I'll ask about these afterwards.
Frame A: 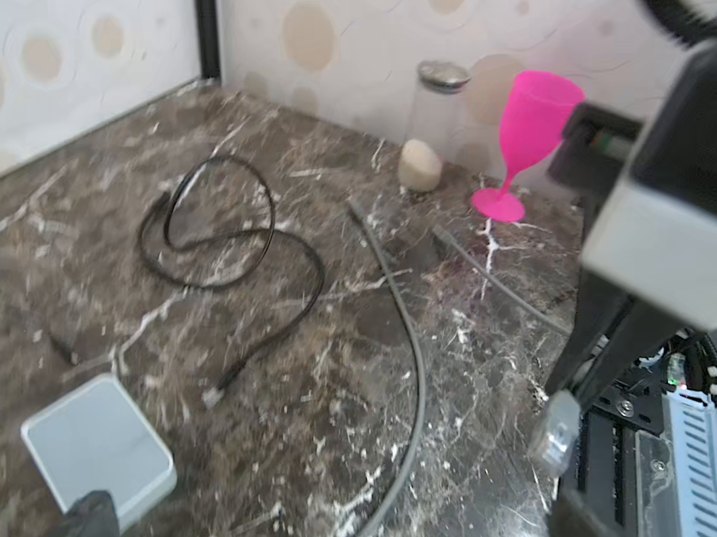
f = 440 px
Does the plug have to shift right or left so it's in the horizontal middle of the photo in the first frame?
Left.
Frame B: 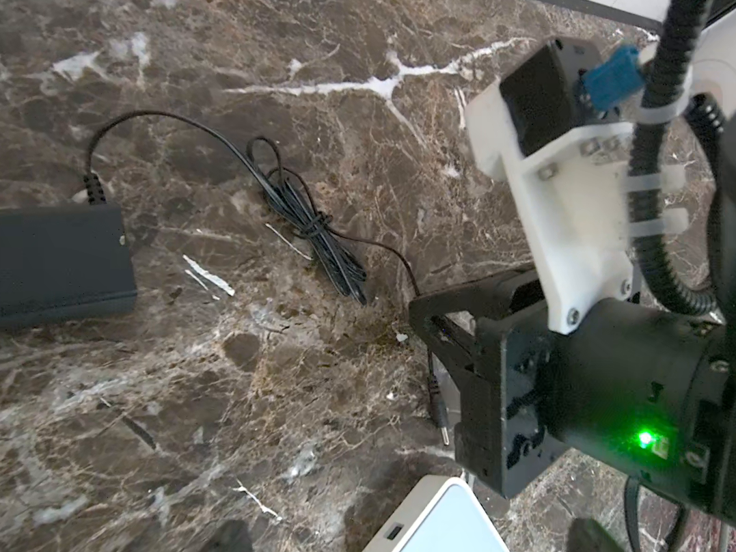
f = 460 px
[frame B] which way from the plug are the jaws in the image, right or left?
Right.
